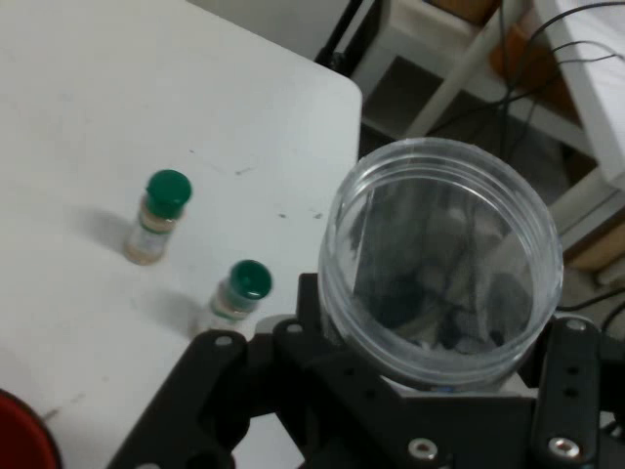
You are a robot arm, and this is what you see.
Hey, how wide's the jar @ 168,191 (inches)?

1.2 inches.

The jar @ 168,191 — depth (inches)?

18.8 inches.

